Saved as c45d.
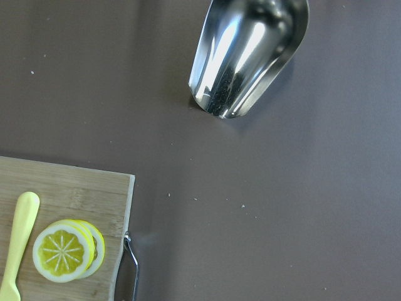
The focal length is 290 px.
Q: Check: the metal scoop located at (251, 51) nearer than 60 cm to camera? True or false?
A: True.
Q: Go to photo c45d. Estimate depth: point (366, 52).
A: 32 cm.
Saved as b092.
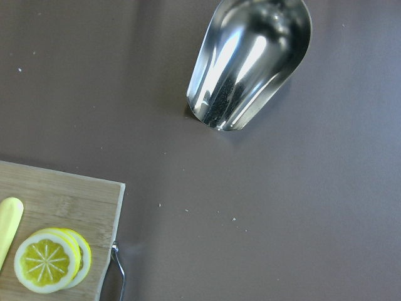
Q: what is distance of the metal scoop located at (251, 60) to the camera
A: 30 cm.
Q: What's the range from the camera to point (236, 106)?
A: 30 cm.
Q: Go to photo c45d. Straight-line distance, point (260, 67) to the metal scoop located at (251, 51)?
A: 2 cm.
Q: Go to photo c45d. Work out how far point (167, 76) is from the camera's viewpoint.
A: 32 cm.
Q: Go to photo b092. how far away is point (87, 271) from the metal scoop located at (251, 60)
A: 27 cm.
